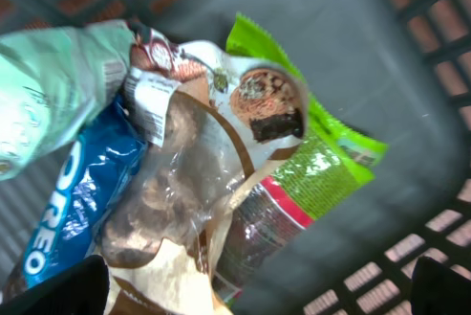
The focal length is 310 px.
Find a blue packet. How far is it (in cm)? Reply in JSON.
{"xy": [99, 168], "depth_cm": 18.2}
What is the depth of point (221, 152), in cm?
16.2
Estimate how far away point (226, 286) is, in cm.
22.2
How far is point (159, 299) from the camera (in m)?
0.191
